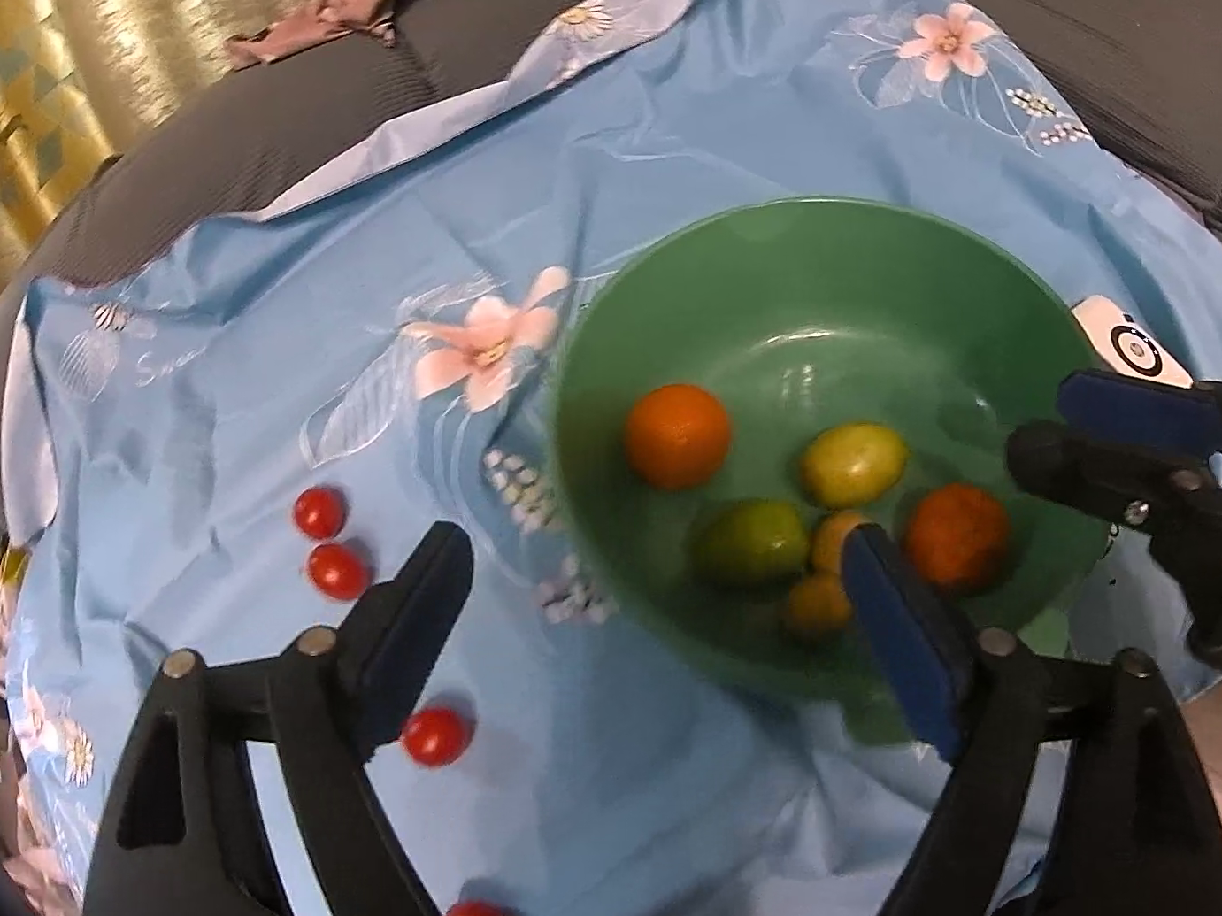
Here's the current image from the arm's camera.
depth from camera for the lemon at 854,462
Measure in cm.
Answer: about 20 cm
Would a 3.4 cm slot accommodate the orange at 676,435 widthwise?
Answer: no
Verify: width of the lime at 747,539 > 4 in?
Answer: no
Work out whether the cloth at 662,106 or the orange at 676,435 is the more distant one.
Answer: the cloth
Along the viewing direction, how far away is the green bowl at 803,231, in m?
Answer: about 0.24 m
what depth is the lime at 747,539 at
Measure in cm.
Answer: about 19 cm
